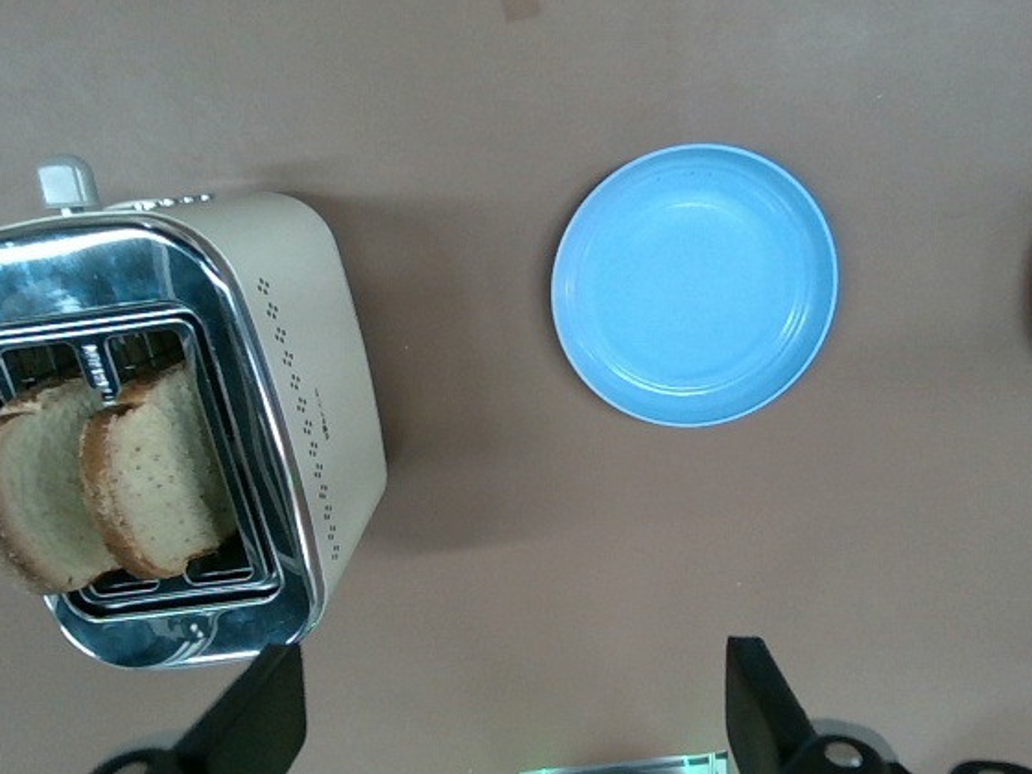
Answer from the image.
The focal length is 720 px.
Q1. To push the toaster aside, should the gripper travel along the right or left part of the frame?
A1. Left.

Q2. To slide the toaster away from the centre of the photo, which side of it should I push, left or right?
A2. Right.

